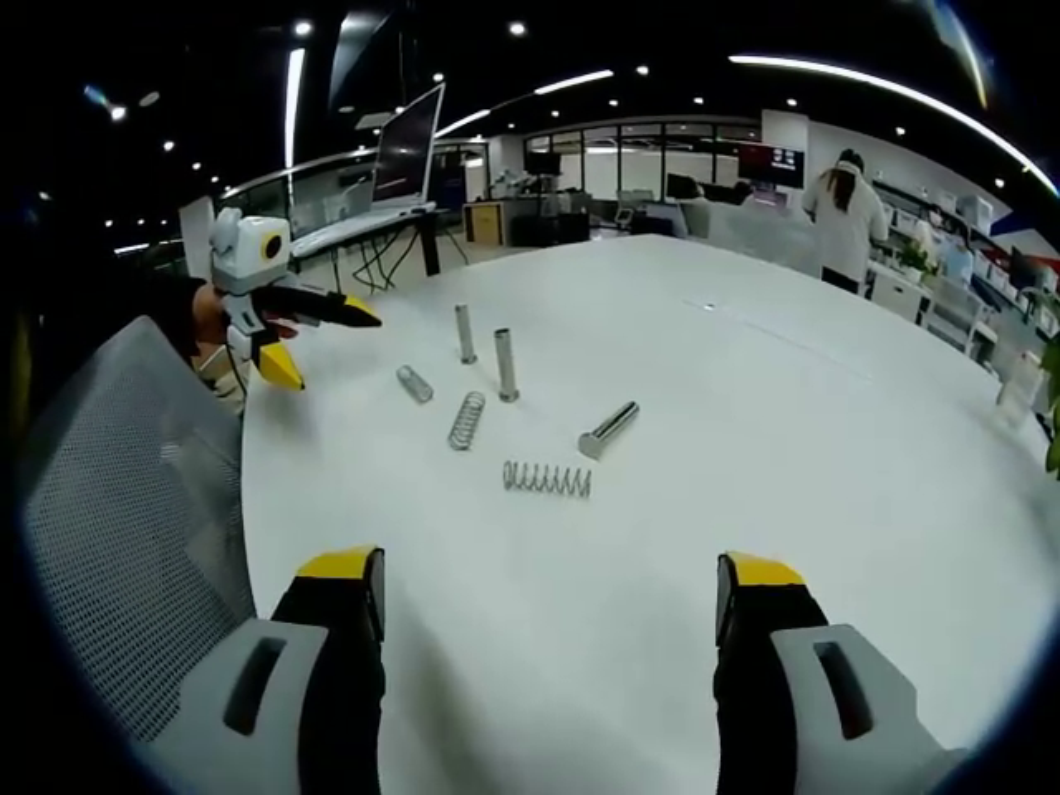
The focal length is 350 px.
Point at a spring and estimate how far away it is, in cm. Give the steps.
Position in the image: (547, 477)
Endpoints: (504, 475), (590, 484)
Apparent size = √((590 - 504)² + (484 - 475)²) = 86 px
Physical size ≈ 5.3 cm
Distance = focal length × physical size / apparent size = 350 × 5.3 / 86 = 21.6 cm
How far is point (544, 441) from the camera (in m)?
0.24
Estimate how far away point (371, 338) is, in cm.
41.6
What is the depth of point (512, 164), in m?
5.17
